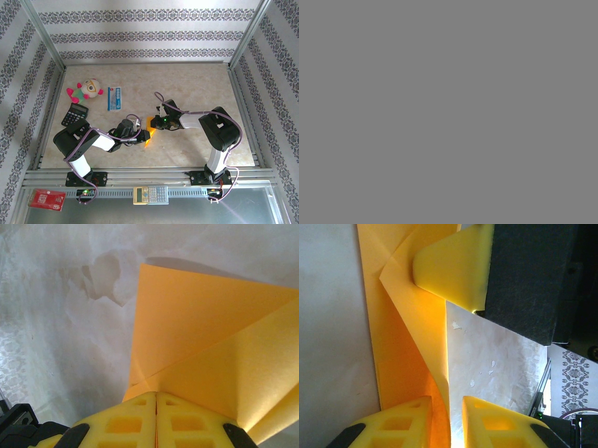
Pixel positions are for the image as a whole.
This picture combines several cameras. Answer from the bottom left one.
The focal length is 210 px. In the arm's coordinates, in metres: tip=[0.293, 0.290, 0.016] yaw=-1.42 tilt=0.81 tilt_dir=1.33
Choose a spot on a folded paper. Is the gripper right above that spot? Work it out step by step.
Folded paper: pixel (208, 333)
Going straight down, the gripper lands at: (165, 397)
Offset right in the image ≈ 0.024 m
Offset up in the image ≈ 0.035 m
Image right, in the arm's axes = (cos(yaw), sin(yaw)) = (cos(-1.42), sin(-1.42)) = (0.150, -0.989)
Image up, in the arm's axes = (-sin(yaw), cos(yaw)) = (0.989, 0.150)
Move = offset right × image right + offset up × image up = 0.024 × (0.150, -0.989) + 0.035 × (0.989, 0.150) = (0.038, -0.018) m
Goal = tip + move = (0.293, 0.290) + (0.038, -0.018) = (0.331, 0.272) m
Distance to move = √(0.038² + (-0.018)²) = 0.042 m
Lined up (within 0.02 m)? 0.042 ≥ 0.02, so no
